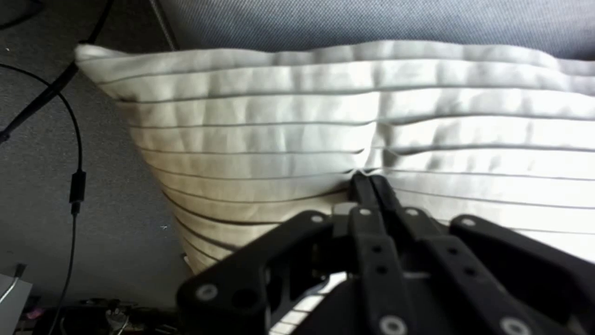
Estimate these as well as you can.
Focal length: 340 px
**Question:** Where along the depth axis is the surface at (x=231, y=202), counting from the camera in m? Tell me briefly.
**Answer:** 0.168 m from the camera.

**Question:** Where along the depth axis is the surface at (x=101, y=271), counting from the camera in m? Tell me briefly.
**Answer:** 1.655 m from the camera.

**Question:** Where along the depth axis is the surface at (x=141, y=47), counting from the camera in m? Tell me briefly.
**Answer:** 0.741 m from the camera.

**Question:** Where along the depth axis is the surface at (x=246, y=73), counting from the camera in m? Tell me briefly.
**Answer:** 0.151 m from the camera.

